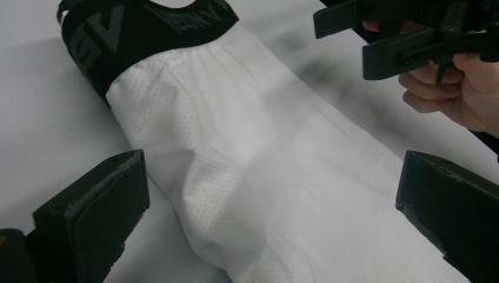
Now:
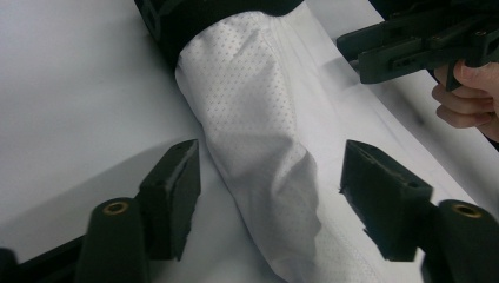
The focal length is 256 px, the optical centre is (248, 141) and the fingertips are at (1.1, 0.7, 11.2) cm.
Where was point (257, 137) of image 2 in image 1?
[172, 153]
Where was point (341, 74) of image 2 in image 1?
[278, 79]
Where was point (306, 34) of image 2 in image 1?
[241, 50]
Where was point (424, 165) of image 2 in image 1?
[372, 150]
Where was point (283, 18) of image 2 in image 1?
[212, 43]
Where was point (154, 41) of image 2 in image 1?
[91, 86]
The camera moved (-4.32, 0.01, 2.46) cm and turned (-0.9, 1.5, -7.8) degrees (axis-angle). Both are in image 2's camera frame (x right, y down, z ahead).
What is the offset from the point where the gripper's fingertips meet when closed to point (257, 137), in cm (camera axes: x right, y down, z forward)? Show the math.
In image 1: (172, 153)
Lens distortion: small
Without the rotation = (172, 153) rotated by (0.9, -1.5, 7.8) degrees = (164, 138)
Parallax in x = 164 - 257 = -93 px
Pixels from centre = 164 - 248 = -84 px
Depth = (focal length * move right - pixels from centre * move ahead) / parallax = (256 * (-4.32) - (-84) * 2.46) / (-93) = (-1105.92 - (-206.64)) / (-93) = -899.28 / (-93) = 9.7 cm
Right of the camera = (x - centre x) * depth / focal length = (257 - 248) * 9.7 / 256 = 0.3 cm
Down from the camera = (y - centre y) * depth / focal length = (137 - 141) * 9.7 / 256 = -0.2 cm
From the fingertips = (right, down, depth) - fingertips = (0.3, -0.2, 9.7) - (1.1, 0.7, 11.2) = (-0.8, -0.9, -1.5) cm
Is that point where the fingertips would close? maybe
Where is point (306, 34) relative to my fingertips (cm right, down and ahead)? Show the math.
In image 1: (241, 50)
Lens distortion: small
Without the rotation = (241, 50) rotated by (0.9, -1.5, 7.8) degrees = (247, 45)
Parallax in x = 247 - 306 = -59 px
Pixels from centre = 247 - 248 = -1 px
Depth = (focal length * move right - pixels from centre * move ahead) / parallax = (256 * (-4.32) - (-1) * 2.46) / (-59) = (-1105.92 - (-2.46)) / (-59) = -1103.46 / (-59) = 18.7 cm
Right of the camera = (x - centre x) * depth / focal length = (306 - 248) * 18.7 / 256 = 4.2 cm
Down from the camera = (y - centre y) * depth / focal length = (34 - 141) * 18.7 / 256 = -7.8 cm
From the fingertips = (right, down, depth) - fingertips = (4.2, -7.8, 18.7) - (1.1, 0.7, 11.2) = (3.1, -8.5, 7.5) cm
Is that point where the fingertips would close? no
